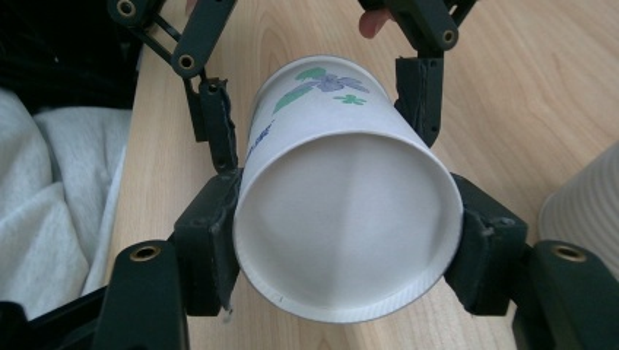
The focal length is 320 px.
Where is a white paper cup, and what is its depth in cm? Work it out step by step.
Position in the image: (349, 215)
Edges: (243, 174), (462, 212)
Size in pixels = sqrt((462 - 243)^2 + (212 - 174)^2) = 222 px
True size ≈ 5.1 cm
Distance = focal length * true size / size in pixels = 320 * 5.1 / 222 = 7.4 cm
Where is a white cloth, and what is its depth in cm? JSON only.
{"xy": [63, 146], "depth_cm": 25.7}
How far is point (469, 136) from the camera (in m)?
0.22
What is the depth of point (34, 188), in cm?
22.3
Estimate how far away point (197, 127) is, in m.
0.13
